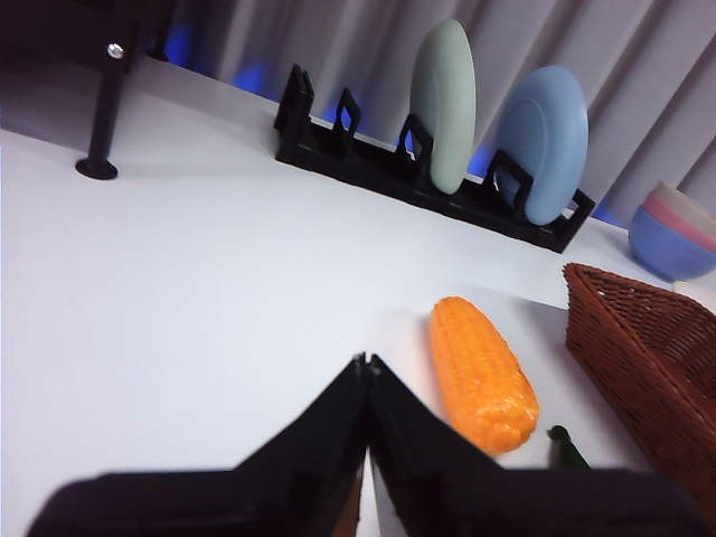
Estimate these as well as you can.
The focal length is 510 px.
Only counting the approach direction, the bumpy orange corn at (482, 373) is forward of the fingertip plane by 5 inches.
The side-to-side move that centers the gripper on the bumpy orange corn at (482, 373) is 3 inches to the right.
